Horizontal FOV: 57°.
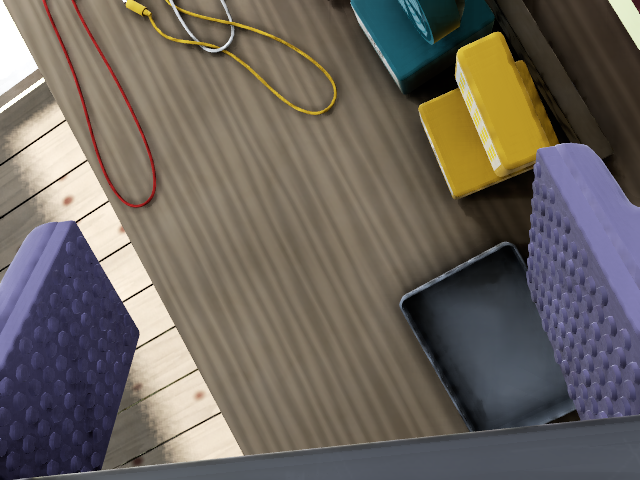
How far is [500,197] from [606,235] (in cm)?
63.6

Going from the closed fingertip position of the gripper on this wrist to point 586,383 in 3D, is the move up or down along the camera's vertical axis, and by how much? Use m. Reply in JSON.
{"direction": "down", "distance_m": 0.022}

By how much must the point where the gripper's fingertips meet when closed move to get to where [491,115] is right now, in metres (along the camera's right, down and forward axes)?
(0.141, -0.104, 0.347)

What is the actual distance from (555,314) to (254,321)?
0.67 m

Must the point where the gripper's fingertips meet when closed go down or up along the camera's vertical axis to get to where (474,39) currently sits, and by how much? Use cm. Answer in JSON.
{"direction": "up", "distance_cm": 22.5}

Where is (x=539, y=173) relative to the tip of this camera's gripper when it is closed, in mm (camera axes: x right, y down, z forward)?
(44, -15, -18)

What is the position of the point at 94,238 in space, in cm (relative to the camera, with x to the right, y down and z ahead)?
(-67.1, -0.4, 174.8)

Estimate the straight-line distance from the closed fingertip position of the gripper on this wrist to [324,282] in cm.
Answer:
62.2

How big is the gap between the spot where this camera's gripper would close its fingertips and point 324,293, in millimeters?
623

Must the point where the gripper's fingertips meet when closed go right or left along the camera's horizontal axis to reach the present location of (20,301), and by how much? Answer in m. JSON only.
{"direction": "left", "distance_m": 0.053}

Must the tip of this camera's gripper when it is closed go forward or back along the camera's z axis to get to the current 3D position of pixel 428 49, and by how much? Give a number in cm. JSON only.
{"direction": "forward", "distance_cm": 50.4}

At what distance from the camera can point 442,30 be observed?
1.753 feet

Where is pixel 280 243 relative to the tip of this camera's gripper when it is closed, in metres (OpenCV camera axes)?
(-0.050, 0.002, 0.630)

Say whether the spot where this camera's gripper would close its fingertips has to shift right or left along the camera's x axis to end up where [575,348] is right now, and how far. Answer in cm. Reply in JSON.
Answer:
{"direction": "right", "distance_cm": 4.7}

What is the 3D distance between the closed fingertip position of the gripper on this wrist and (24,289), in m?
0.06

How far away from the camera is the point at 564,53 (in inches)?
26.95

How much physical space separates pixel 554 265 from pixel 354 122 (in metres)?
0.64

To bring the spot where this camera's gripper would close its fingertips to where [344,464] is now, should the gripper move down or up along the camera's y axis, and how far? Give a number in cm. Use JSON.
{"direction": "down", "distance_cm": 2.2}

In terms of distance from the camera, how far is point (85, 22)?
31.82 inches

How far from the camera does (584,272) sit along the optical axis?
0.10m
